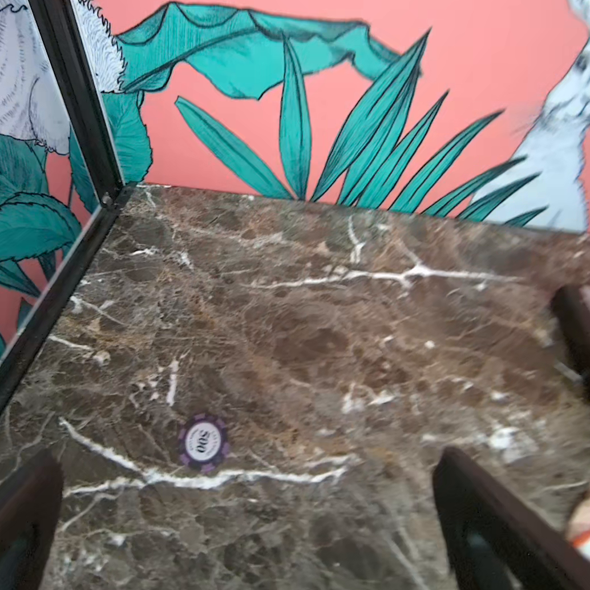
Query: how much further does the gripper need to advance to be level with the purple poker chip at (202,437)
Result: 0.14 metres forward.
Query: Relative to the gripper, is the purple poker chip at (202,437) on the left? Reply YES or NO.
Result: YES
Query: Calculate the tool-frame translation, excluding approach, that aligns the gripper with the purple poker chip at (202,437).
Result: 0.03 metres left, then 0.17 metres down.
